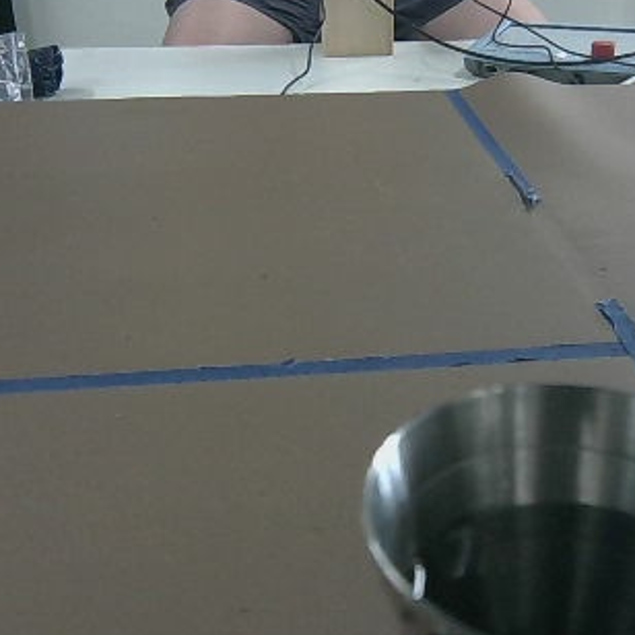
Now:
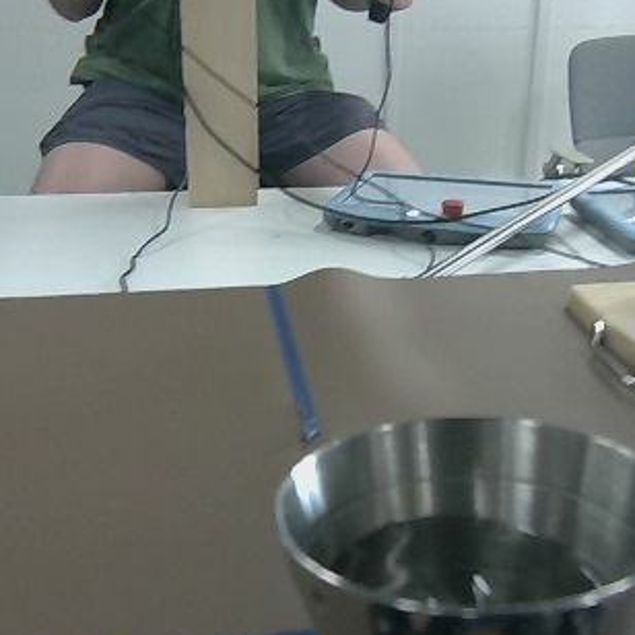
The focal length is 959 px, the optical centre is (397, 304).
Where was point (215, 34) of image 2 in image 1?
out of view
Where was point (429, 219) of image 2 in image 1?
[579, 60]
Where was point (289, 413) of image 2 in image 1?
[502, 185]
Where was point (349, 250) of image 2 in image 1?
hidden
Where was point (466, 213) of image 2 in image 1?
[618, 54]
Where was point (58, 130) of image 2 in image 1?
out of view
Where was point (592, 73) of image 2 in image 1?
out of view
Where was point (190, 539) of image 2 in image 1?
[434, 276]
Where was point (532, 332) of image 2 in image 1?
out of view
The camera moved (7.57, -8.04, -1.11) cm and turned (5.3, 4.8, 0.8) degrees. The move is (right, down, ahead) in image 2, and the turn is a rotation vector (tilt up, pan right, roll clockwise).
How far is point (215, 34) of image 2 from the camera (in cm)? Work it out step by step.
Match in image 1: out of view, so can't triangulate
Depth by eye ≈ 125.8 cm
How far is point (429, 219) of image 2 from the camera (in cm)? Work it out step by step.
Match in image 1: (579, 60)
Lens distortion: small
Corrected for the turn = (579, 60) rotated by (-5.3, -4.8, -0.8) degrees = (492, 153)
Shift in y = 153 - 219 = -66 px
Pixels from centre = 153 - 304 = -151 px
Depth = (focal length · move down - pixels from centre · move ahead) / shift = (959 · (-8.04) - (-151) · (-1.11)) / (-66) = (-7710.36 - 167.61) / (-66) = -7877.97 / (-66) = 119.4 cm
